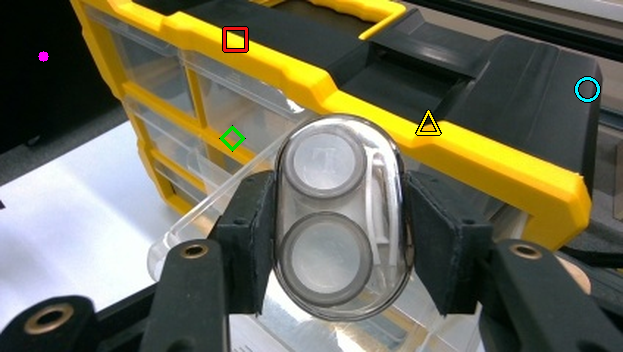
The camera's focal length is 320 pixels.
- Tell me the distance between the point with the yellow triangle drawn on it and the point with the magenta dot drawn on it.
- roughly 57.9 in
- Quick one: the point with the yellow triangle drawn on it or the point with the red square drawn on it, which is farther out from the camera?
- The point with the red square drawn on it, it's more distant.
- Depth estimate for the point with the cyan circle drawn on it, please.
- Somewhere near 7.1 in.
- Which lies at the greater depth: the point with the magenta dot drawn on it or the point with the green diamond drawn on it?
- The farther one is the point with the magenta dot drawn on it.
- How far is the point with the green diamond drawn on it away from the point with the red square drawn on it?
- About 3.7 in.
